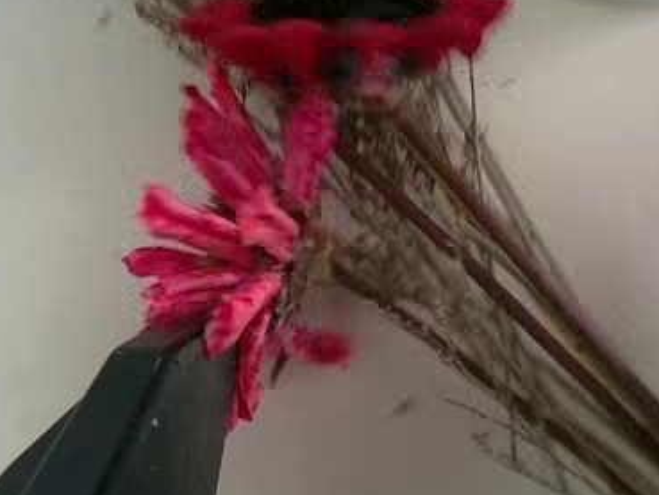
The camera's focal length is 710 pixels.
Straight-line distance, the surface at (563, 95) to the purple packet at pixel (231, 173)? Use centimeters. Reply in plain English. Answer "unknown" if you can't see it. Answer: unknown
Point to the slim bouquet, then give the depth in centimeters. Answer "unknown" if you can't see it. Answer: (370, 186), 12.1 centimeters
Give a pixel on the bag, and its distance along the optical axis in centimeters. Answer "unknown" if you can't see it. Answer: unknown
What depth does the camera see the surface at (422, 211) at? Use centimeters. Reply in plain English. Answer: From where the picture was taken, the surface at (422, 211) is about 12.6 centimeters away.
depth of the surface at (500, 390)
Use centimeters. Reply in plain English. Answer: Along the camera's viewing axis, the surface at (500, 390) is 12.2 centimeters out.
